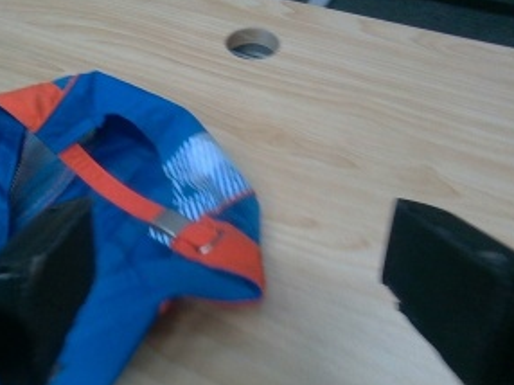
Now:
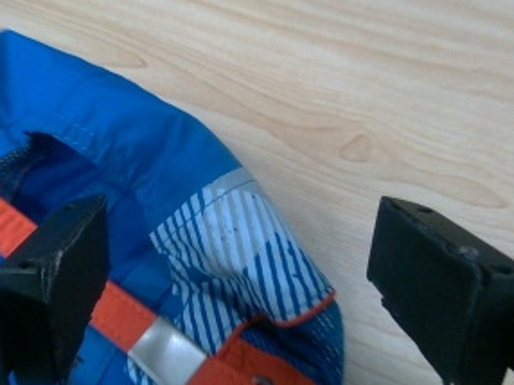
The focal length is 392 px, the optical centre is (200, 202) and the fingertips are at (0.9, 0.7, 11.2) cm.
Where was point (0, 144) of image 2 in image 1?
[88, 124]
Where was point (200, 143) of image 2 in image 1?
[189, 121]
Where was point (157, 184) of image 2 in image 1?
[168, 140]
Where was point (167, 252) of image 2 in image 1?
[171, 176]
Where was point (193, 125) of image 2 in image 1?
[186, 112]
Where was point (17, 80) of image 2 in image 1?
[100, 93]
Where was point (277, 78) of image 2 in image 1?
[234, 105]
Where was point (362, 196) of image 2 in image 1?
[279, 163]
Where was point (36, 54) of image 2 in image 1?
[110, 82]
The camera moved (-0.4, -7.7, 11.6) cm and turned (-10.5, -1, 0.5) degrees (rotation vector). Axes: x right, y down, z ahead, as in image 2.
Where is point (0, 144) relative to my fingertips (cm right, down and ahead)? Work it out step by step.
Same point in image 1: (88, 124)
Lens distortion: small
Corrected for the turn = (88, 124) rotated by (10.5, 1, -0.5) degrees = (88, 47)
Parallax in y = 47 - 144 = -97 px
Pixels from centre = 47 - 202 = -155 px
Depth = (focal length * move down - pixels from centre * move ahead) / parallax = (392 * (-7.7) - (-155) * 11.6) / (-97) = (-3018.4 - (-1798)) / (-97) = -1220.4 / (-97) = 12.6 cm
Right of the camera = (x - centre x) * depth / focal length = (0 - 200) * 12.6 / 392 = -6.4 cm
Down from the camera = (y - centre y) * depth / focal length = (144 - 202) * 12.6 / 392 = -1.9 cm
Offset = (right, down, depth) - fingertips = (-6.4, -1.9, 12.6) - (0.9, 0.7, 11.2) = (-7.3, -2.6, 1.4) cm
Between the fingers? no
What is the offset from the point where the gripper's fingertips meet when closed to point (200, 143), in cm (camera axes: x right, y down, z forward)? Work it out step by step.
Same point in image 1: (189, 121)
Lens distortion: small
Corrected for the turn = (189, 121) rotated by (10.5, 1, -0.5) degrees = (194, 42)
Parallax in y = 42 - 143 = -101 px
Pixels from centre = 42 - 202 = -160 px
Depth = (focal length * move down - pixels from centre * move ahead) / parallax = (392 * (-7.7) - (-160) * 11.6) / (-101) = (-3018.4 - (-1856)) / (-101) = -1162.4 / (-101) = 11.5 cm
Right of the camera = (x - centre x) * depth / focal length = (200 - 200) * 11.5 / 392 = 0.0 cm
Down from the camera = (y - centre y) * depth / focal length = (143 - 202) * 11.5 / 392 = -1.7 cm
Offset = (right, down, depth) - fingertips = (0.0, -1.7, 11.5) - (0.9, 0.7, 11.2) = (-0.9, -2.4, 0.3) cm
Between the fingers? no
